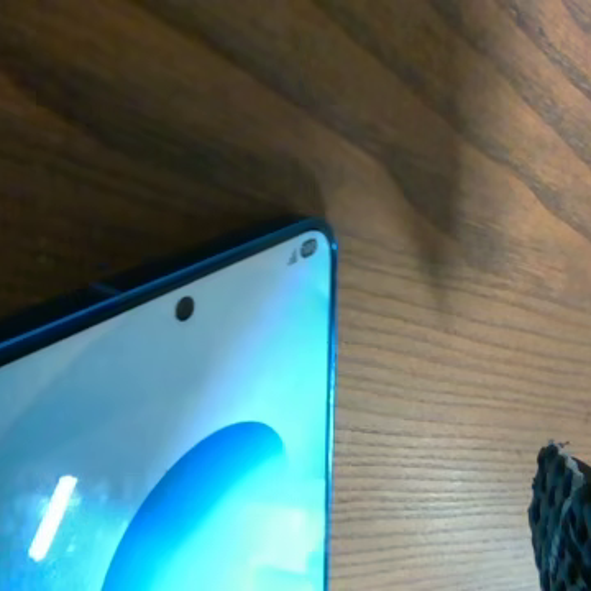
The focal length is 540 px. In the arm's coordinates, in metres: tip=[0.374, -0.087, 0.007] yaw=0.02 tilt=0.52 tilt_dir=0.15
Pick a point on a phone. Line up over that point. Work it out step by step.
Phone: at (96, 452)
Going straight down, the gripper lands at: (270, 449)
Offset right in the picture: about -0.032 m
Offset up in the picture: about 0.015 m
Picture right, in the arm's axes = (cos(yaw), sin(yaw)) = (cos(0.02), sin(0.02)) = (1.000, 0.020)
Picture up, in the arm's axes = (-sin(yaw), cos(yaw)) = (-0.020, 1.000)
Move = offset right * picture right + offset up * picture up = -0.032 * (1.000, 0.020) + 0.015 * (-0.020, 1.000) = (-0.032, 0.014) m
New position = tip + move = (0.374, -0.087) + (-0.032, 0.014) = (0.342, -0.073) m
Length of the move = sqrt((-0.032)^2 + 0.014^2) = 0.035 m
Lined up before the move (within 0.02 m)? 0.035 >= 0.02, so no
